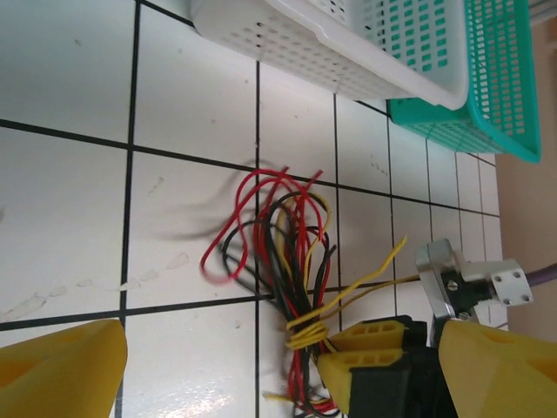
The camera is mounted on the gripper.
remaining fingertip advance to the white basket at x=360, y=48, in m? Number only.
0.16

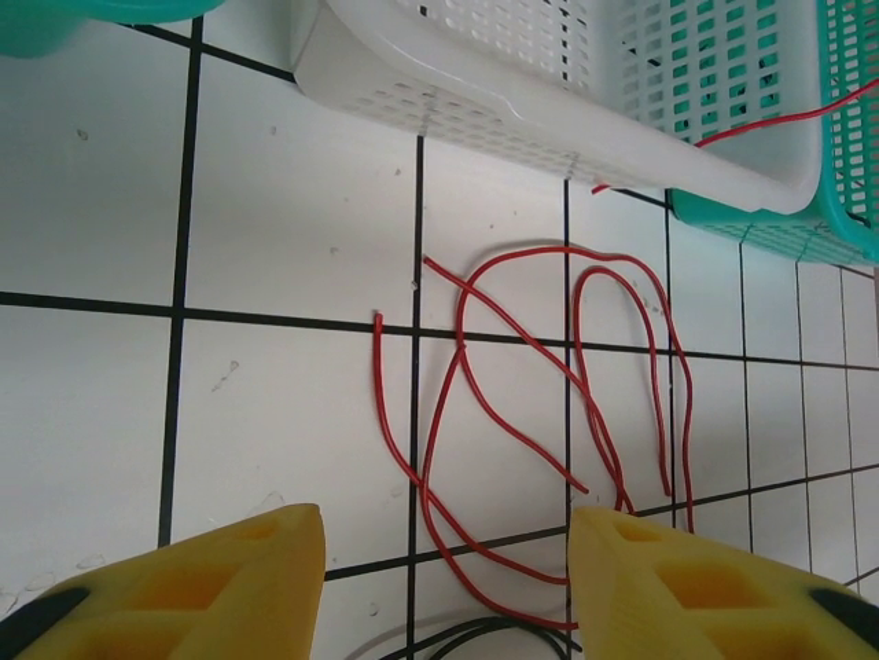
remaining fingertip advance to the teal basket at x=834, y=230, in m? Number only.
0.20

